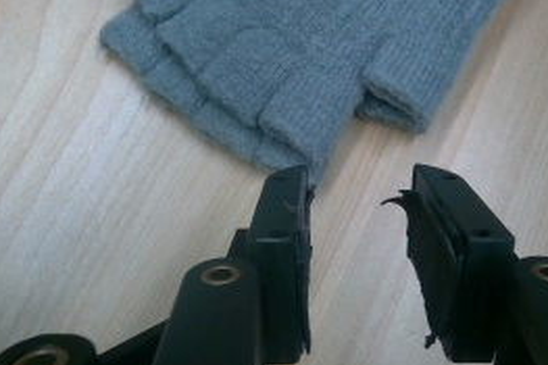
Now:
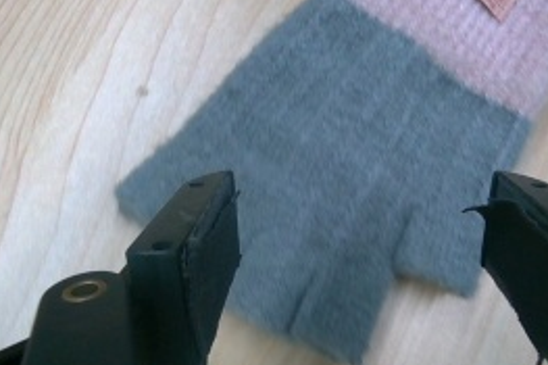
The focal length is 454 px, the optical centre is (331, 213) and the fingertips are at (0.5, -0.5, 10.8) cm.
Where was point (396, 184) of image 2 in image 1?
[376, 11]
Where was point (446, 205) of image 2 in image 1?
[418, 40]
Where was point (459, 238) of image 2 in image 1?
[425, 69]
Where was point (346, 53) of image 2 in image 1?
out of view
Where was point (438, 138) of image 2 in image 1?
out of view
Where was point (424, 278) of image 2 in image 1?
[386, 90]
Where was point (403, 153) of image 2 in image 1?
out of view
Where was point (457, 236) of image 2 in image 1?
[423, 67]
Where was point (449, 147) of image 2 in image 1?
out of view
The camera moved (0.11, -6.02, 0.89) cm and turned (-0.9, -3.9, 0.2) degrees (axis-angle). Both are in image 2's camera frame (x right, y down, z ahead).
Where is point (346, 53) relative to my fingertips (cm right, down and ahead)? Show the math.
In image 1: out of view, so can't triangulate
Depth: about 17.2 cm
Right of the camera = (x - centre x) * depth / focal length = (346 - 331) * 17.2 / 454 = 0.6 cm
Down from the camera = (y - centre y) * depth / focal length = (53 - 213) * 17.2 / 454 = -6.1 cm
Offset = (right, down, depth) - fingertips = (0.6, -6.1, 17.2) - (0.5, -0.5, 10.8) = (0.1, -5.6, 6.4) cm
Between the fingers? no
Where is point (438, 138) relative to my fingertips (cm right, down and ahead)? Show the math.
In image 1: out of view, so can't triangulate
Depth: about 16.4 cm
Right of the camera = (x - centre x) * depth / focal length = (438 - 331) * 16.4 / 454 = 3.9 cm
Down from the camera = (y - centre y) * depth / focal length = (138 - 213) * 16.4 / 454 = -2.7 cm
Offset = (right, down, depth) - fingertips = (3.9, -2.7, 16.4) - (0.5, -0.5, 10.8) = (3.4, -2.2, 5.6) cm
Between the fingers? no
